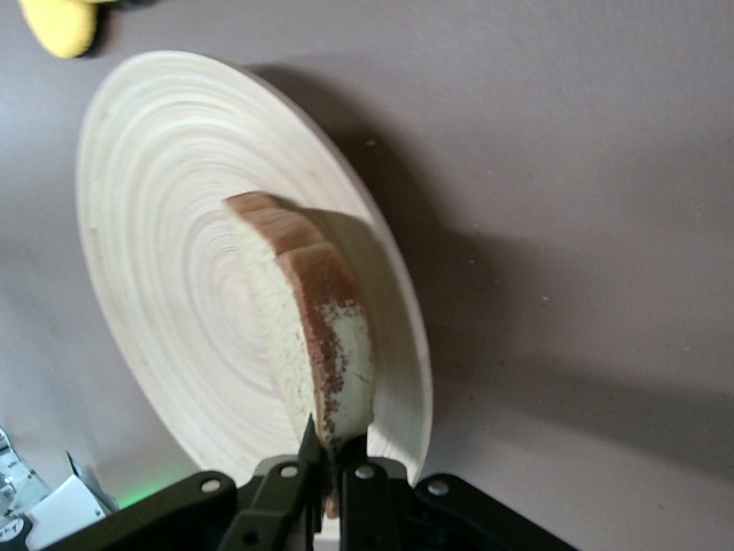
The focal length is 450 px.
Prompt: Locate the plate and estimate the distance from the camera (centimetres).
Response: x=173, y=207, 28.5 centimetres

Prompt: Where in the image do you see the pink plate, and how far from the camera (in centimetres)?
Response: The camera can't see the pink plate from here.

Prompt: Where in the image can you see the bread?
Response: x=315, y=333

